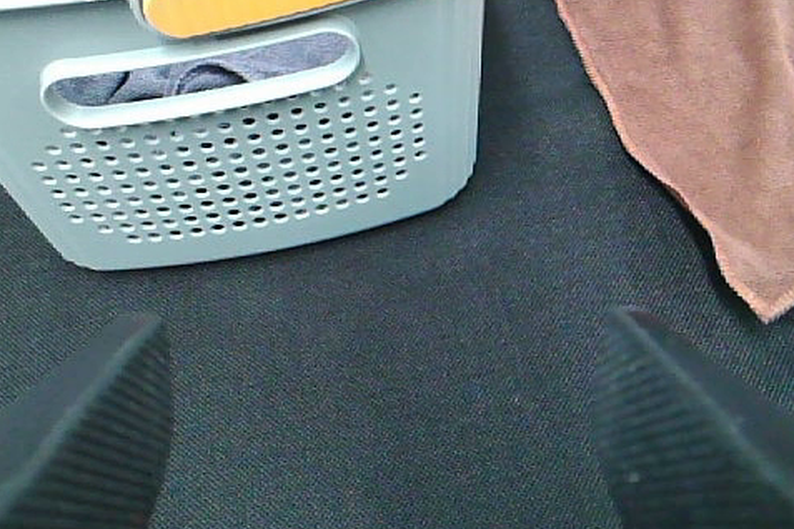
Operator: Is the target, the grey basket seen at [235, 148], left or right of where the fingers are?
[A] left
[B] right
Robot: A
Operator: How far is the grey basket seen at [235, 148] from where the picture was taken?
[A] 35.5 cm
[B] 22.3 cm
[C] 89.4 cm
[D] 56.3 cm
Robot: A
